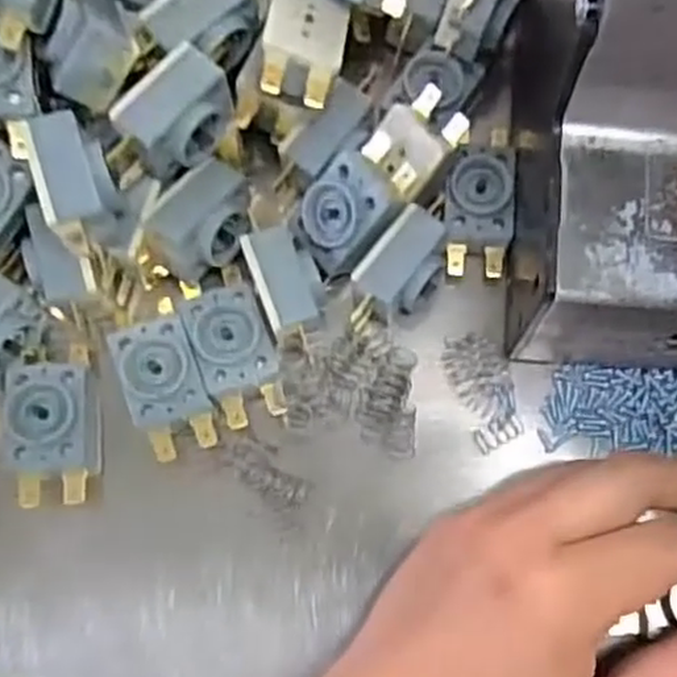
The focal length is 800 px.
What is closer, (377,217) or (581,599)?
(581,599)

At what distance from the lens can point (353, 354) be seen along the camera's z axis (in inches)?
11.68

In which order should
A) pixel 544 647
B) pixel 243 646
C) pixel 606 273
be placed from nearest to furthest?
pixel 544 647 → pixel 606 273 → pixel 243 646

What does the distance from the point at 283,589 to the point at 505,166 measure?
0.174 m

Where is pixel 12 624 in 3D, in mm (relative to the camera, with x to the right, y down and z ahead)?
(-110, 100, 283)

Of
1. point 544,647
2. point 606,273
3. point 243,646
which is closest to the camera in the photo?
point 544,647

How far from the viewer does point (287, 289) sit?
0.286 meters

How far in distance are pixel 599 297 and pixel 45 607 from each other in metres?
0.214

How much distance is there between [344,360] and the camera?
0.970ft

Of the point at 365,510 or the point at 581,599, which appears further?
the point at 365,510

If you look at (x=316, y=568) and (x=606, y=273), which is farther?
(x=316, y=568)

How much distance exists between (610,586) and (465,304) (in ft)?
0.434

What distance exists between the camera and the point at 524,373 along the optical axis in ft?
0.970

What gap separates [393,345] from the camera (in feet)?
0.979

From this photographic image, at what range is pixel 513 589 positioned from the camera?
0.207 metres

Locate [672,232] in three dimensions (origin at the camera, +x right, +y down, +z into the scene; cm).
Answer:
(9.8, -3.0, 22.6)

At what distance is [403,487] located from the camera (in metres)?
0.289

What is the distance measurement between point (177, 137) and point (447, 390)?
0.125 metres

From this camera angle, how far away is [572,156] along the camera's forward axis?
23.5 cm

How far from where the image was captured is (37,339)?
1.001 feet

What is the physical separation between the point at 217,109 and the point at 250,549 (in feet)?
0.495

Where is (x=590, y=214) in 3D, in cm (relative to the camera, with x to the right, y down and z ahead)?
(7.4, -3.5, 23.0)

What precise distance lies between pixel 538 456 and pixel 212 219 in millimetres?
144
